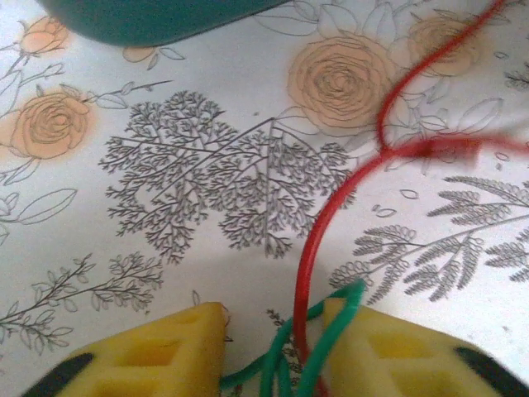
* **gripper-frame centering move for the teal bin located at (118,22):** 5.0 cm left, 7.8 cm up
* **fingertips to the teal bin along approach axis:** 4.8 cm
